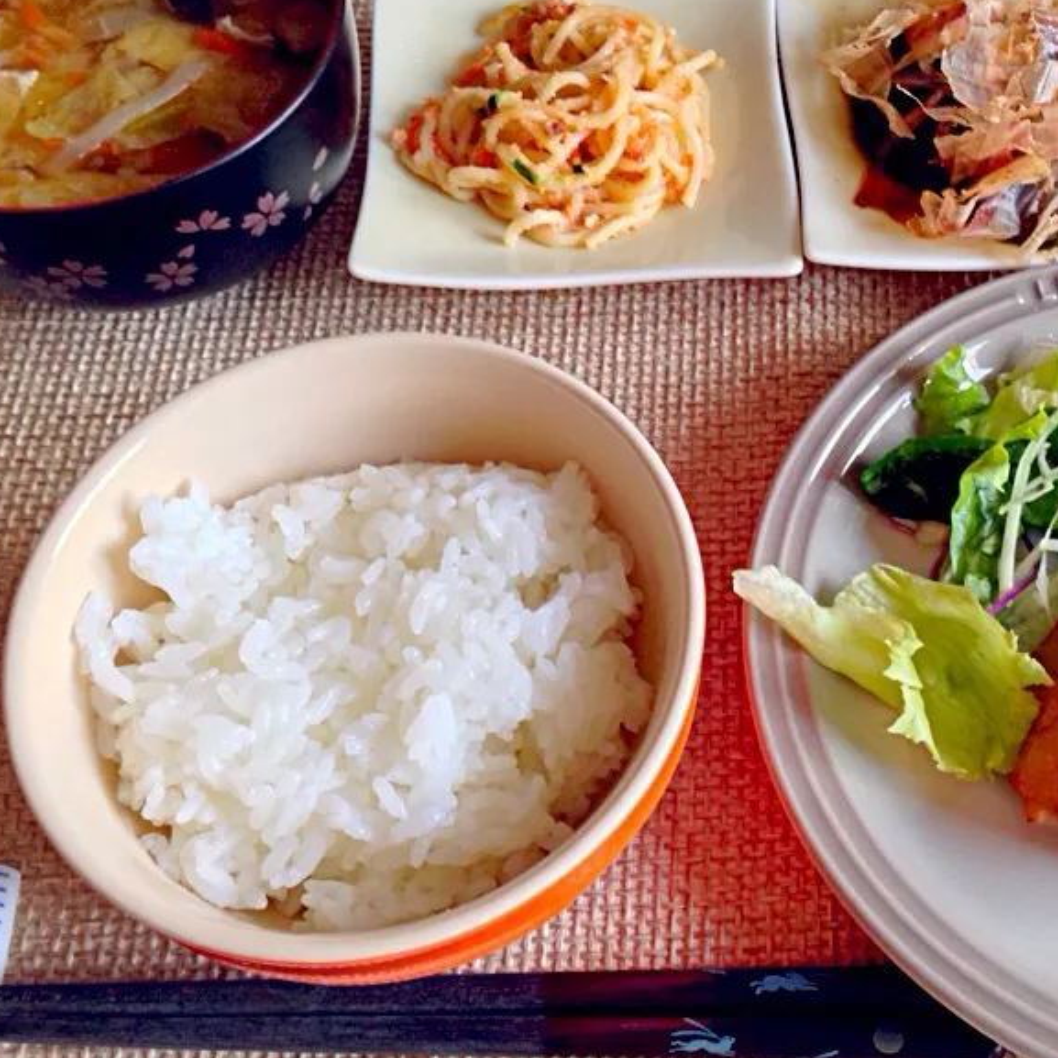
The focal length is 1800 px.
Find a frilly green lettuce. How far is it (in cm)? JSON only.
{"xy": [915, 661], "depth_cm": 38.4}
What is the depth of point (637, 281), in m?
0.450
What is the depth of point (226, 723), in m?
0.339
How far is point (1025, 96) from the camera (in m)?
0.465
